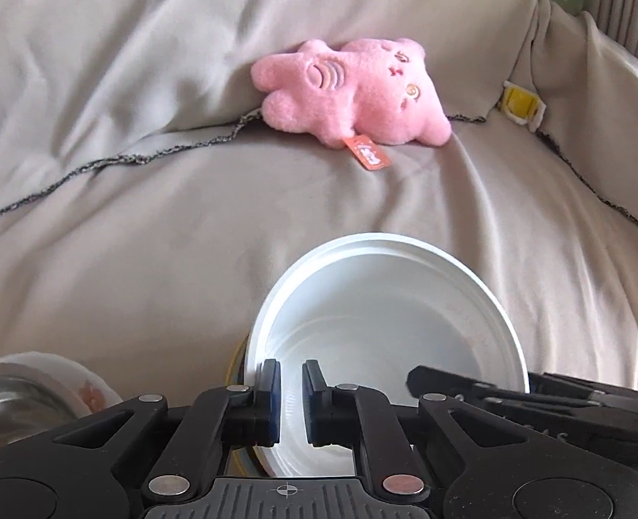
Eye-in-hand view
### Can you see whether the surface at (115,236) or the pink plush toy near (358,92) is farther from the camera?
I'd go with the pink plush toy near (358,92).

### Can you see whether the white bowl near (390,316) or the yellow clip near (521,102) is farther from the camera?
I'd go with the yellow clip.

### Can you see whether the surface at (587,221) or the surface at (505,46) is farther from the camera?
I'd go with the surface at (505,46).

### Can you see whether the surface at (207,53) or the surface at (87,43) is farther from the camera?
I'd go with the surface at (207,53).

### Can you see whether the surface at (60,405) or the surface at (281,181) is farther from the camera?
I'd go with the surface at (281,181).

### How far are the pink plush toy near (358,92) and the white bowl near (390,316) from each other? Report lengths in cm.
33.4 cm

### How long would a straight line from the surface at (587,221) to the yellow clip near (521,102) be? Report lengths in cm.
Close to 27.2 cm.

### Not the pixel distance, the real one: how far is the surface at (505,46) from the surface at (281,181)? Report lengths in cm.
Estimated: 50.5 cm.

